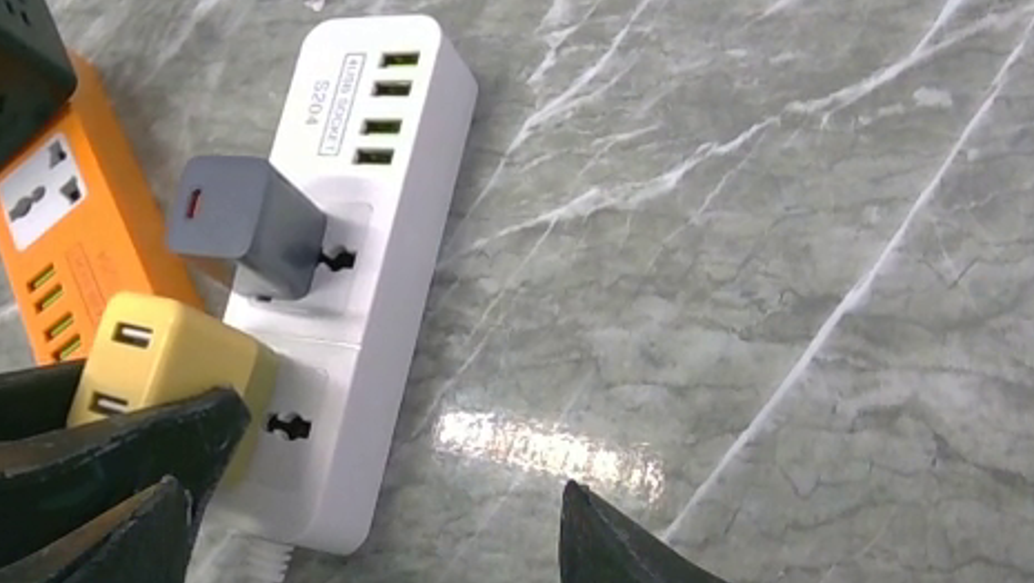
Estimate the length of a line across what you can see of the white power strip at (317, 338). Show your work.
Physical size: about 15.6 cm
Edges: (268, 536), (398, 16)
Apparent size = sqrt((398 - 268)^2 + (536 - 16)^2) = 536 px
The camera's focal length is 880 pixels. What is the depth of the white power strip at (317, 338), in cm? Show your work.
Depth = focal length * physical size / apparent size = 880 * 15.6 / 536 = 25.6 cm
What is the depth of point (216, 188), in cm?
22.8
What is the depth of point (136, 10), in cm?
35.6
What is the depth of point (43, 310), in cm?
29.7
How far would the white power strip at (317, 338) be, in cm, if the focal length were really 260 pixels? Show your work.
Depth = focal length * physical size / apparent size = 260 * 15.6 / 536 = 7.6 cm
